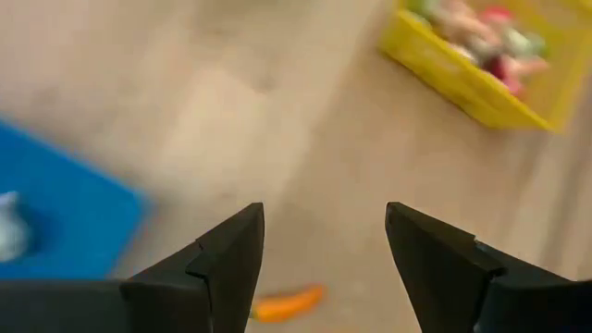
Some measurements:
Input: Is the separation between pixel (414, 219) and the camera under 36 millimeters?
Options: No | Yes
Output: No
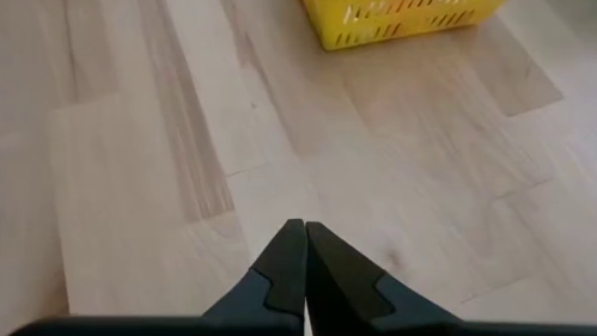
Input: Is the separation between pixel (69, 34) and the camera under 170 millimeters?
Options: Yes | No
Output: No
